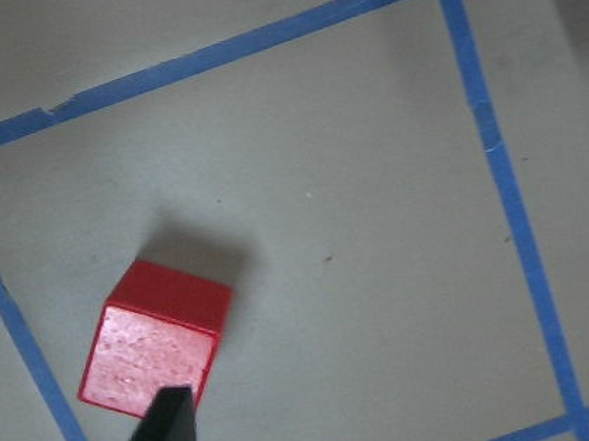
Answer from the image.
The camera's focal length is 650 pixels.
The distance between the lens and the red block at column 160, row 326 is 27.2 centimetres.
The true width of the red block at column 160, row 326 is 4.9 centimetres.
